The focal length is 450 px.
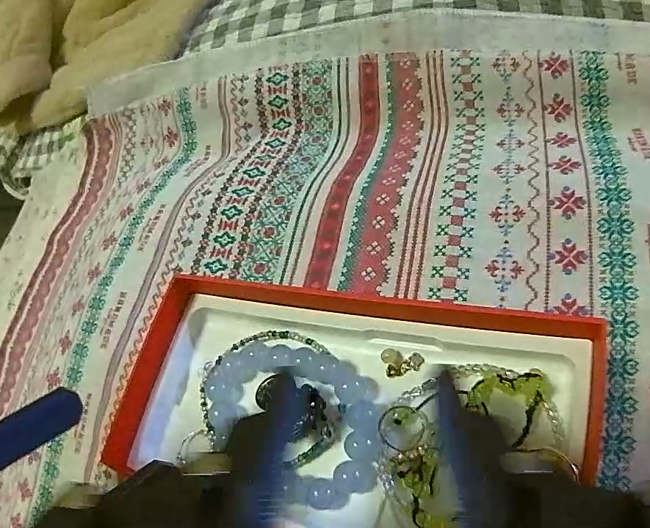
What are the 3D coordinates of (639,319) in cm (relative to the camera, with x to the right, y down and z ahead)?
(13.7, 2.5, 16.3)

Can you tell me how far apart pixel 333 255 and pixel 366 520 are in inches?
5.39

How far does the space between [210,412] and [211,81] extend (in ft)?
0.855

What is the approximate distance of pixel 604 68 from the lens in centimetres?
21.7

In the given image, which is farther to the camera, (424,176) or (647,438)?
(424,176)

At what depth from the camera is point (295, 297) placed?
175mm

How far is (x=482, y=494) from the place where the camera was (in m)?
0.074

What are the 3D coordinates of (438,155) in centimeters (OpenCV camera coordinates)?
(6.6, -6.4, 25.5)

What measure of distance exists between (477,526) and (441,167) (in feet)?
0.682

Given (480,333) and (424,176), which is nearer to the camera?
(480,333)

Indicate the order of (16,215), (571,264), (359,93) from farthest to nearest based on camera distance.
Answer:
(16,215)
(359,93)
(571,264)

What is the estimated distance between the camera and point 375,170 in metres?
0.264

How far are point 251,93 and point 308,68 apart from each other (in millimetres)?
47

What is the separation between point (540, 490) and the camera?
0.069 m

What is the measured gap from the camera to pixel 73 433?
0.244m

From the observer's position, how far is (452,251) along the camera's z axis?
8.38 inches

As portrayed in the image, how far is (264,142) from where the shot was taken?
12.65 inches

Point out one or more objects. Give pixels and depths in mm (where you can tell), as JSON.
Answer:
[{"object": "red jewelry box", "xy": [598, 393], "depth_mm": 117}, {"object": "pale blue bead bracelet", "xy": [290, 360]}]
